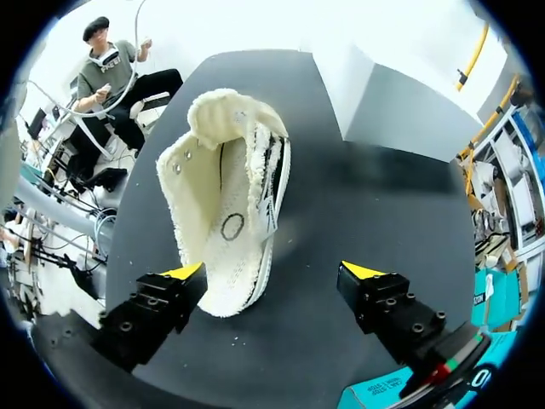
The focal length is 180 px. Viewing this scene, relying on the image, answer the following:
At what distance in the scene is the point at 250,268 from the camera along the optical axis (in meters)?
0.140

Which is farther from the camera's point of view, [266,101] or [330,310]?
[266,101]

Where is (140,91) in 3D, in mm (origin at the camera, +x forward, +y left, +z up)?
(829, 973, 808)

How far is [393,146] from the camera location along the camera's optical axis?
24.6 centimetres

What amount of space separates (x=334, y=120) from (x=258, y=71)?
235 millimetres

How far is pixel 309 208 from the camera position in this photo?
21.3 cm

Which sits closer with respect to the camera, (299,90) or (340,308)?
(340,308)

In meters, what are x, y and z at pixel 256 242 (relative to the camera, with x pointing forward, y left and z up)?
(0.137, 0.014, -0.030)

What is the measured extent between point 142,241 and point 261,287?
17.4cm

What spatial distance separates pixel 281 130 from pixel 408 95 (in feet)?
0.577

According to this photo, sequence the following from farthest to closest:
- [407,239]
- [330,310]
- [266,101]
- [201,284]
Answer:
[266,101], [407,239], [330,310], [201,284]

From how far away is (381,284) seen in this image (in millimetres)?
69

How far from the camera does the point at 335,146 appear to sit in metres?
0.250

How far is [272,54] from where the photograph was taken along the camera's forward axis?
39.0 cm

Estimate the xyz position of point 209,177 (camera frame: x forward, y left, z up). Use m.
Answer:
(0.184, 0.071, 0.028)

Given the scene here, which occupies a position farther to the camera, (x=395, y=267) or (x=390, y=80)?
(x=395, y=267)

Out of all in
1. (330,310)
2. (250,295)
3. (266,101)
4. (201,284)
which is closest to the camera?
(201,284)

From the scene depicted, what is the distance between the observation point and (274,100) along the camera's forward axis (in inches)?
11.48

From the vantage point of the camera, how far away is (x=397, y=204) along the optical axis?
214 mm

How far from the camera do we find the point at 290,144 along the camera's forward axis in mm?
249

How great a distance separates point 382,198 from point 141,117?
82.32 inches

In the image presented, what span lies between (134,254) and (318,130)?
0.331 m

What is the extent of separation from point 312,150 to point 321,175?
0.142ft
